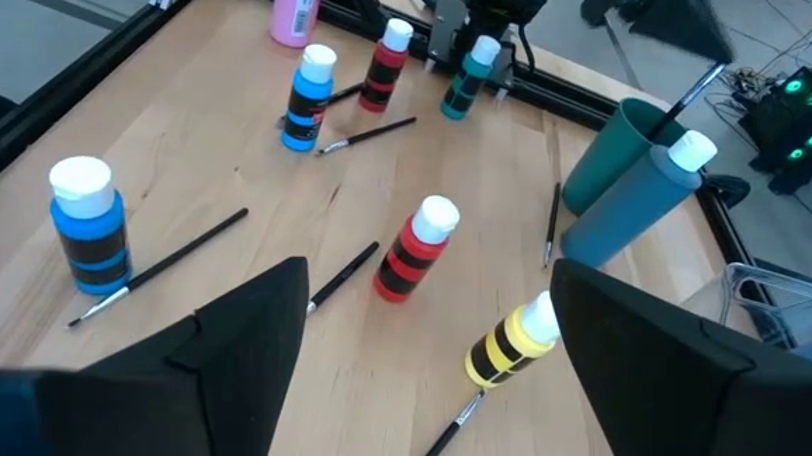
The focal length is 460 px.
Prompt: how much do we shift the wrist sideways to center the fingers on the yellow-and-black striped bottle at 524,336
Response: right: 7.4 cm

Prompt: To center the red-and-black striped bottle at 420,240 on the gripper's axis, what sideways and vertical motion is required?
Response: right: 0.8 cm, then down: 8.1 cm

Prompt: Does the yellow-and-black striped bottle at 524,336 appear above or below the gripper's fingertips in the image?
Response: below

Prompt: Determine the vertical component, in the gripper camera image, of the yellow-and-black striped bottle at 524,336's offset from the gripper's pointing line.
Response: down: 12.9 cm

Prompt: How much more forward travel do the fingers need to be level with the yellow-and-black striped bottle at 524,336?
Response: 14.7 cm

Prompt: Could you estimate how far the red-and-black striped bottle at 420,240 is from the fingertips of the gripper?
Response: 20.4 cm

